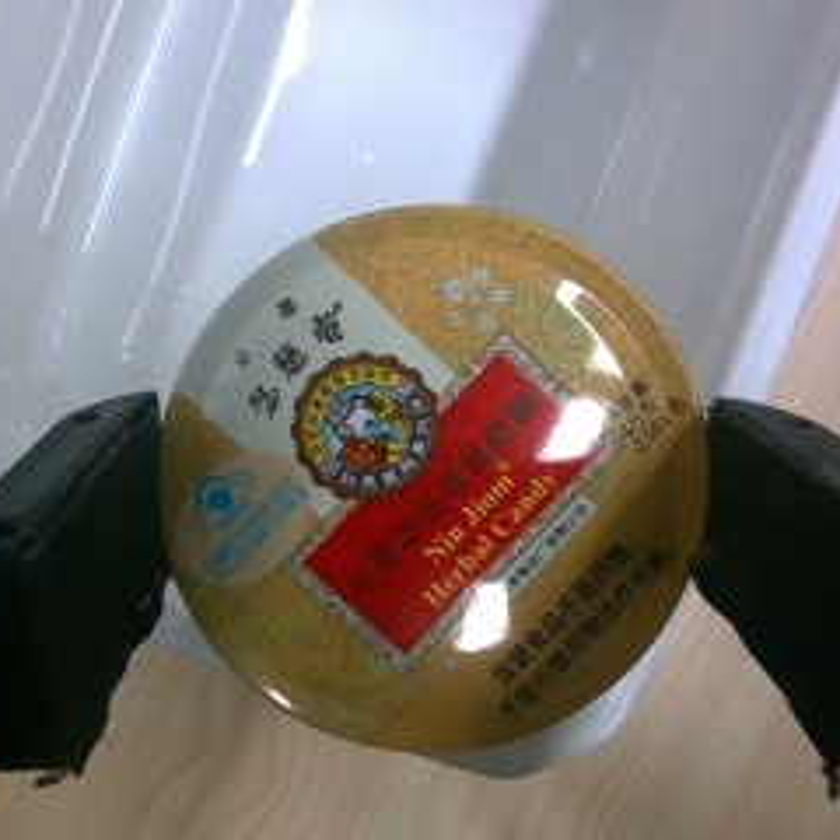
Q: Ignore everything else; how wide is the round candy tin? (in centimeters) Just the number.
A: 6.6
Q: Tell me the distance from the camera to the round candy tin. (in centimeters) Just the number.
A: 8.8
